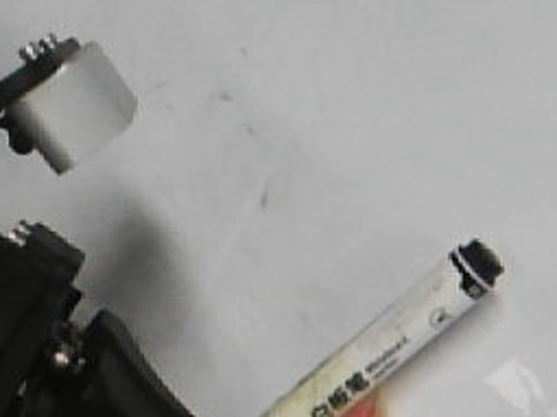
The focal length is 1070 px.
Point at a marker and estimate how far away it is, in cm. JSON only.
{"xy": [451, 289], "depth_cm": 30.7}
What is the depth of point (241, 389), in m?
0.357
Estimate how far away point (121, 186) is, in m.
0.419
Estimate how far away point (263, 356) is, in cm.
35.6
